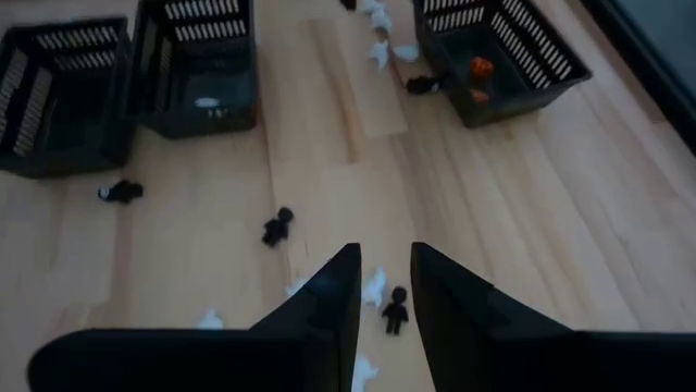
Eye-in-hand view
Input: Is the black basket @ (498, 31) to the gripper's left or to its right? Tell me briefly.
Output: To reach the black basket @ (498, 31), the hand has to go right.
Input: Estimate the camera's range to the white ghost @ (373, 290). Tell me briefly.
Output: The z-distance from the camera to the white ghost @ (373, 290) is 0.271 m.
Input: How much approach distance remains between the fingertips and the black basket @ (498, 31)? Tell me briefly.
Output: Along the tool axis, the black basket @ (498, 31) sits beyond the tool tip by 0.331 m.
